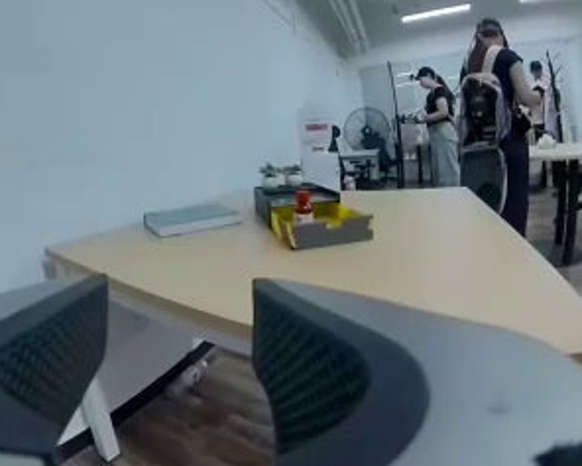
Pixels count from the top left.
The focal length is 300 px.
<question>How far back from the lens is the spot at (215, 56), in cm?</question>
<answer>133 cm</answer>
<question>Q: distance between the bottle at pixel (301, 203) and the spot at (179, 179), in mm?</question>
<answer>634 mm</answer>
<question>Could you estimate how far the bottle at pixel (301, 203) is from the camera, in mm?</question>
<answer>735 mm</answer>
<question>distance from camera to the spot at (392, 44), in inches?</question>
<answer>194 in</answer>
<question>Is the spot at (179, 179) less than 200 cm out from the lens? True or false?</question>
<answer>true</answer>
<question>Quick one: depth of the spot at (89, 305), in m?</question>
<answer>0.09 m</answer>
